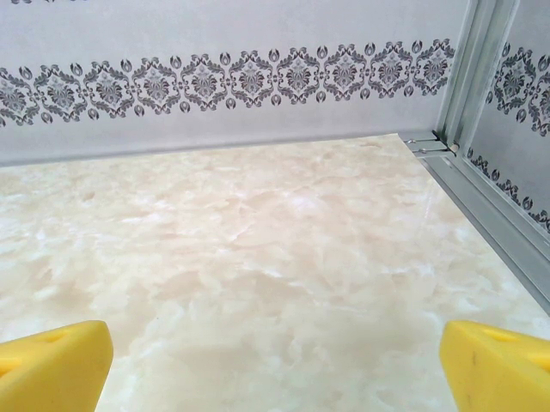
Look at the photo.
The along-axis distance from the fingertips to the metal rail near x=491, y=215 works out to twenty-three centimetres.
